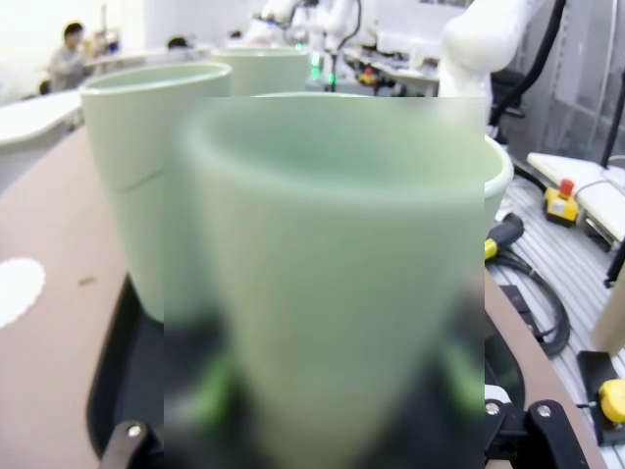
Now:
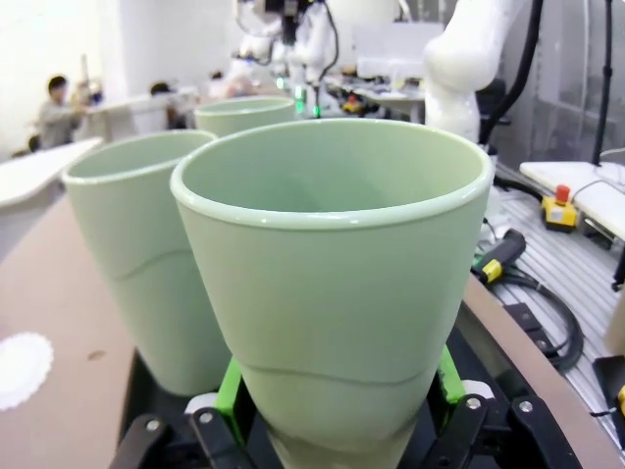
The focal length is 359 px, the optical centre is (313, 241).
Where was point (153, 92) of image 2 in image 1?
[170, 46]
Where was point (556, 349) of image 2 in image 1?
[542, 335]
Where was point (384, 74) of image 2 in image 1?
[403, 51]
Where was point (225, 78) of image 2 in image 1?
[243, 38]
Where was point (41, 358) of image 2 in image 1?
[33, 282]
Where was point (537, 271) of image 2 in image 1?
[531, 257]
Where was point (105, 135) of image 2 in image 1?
hidden
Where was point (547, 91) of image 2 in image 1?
[565, 92]
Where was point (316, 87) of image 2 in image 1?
[334, 55]
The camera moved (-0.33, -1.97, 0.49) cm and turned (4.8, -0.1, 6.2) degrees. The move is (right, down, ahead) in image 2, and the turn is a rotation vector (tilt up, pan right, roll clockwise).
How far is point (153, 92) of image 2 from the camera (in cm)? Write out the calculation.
Same point in image 1: (170, 46)
Lens distortion: too large to triangulate
Estimated depth ≈ 258.9 cm
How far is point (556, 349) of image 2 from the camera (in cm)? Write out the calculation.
Same point in image 1: (542, 335)
Lens distortion: too large to triangulate
Estimated depth ≈ 38.7 cm
